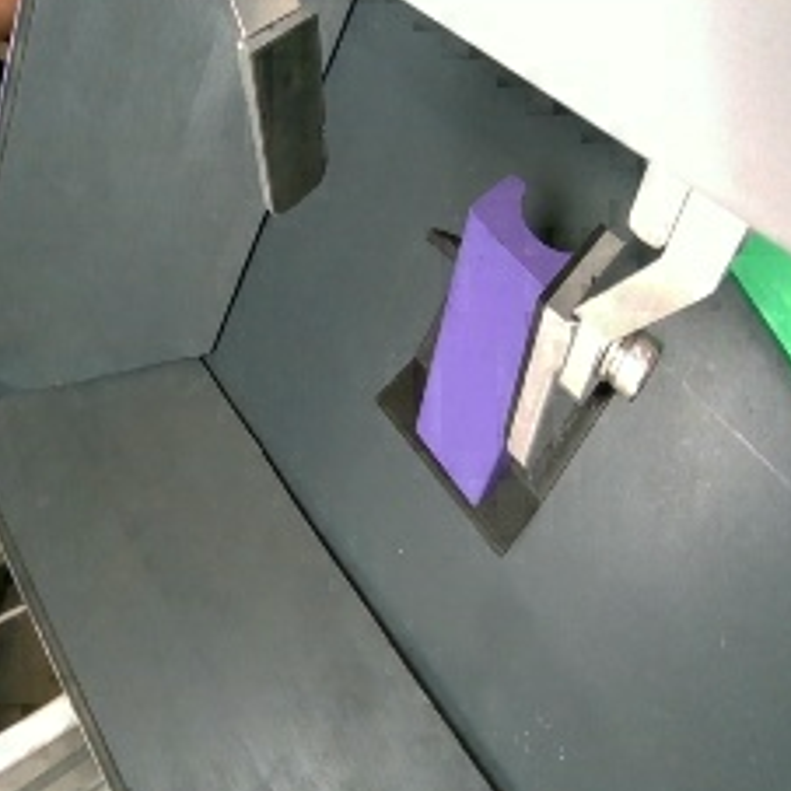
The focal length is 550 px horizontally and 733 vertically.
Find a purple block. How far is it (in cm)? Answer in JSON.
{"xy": [502, 271], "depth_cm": 25.7}
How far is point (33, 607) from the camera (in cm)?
45.5
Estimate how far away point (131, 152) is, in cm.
44.5
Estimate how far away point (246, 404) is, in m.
0.510
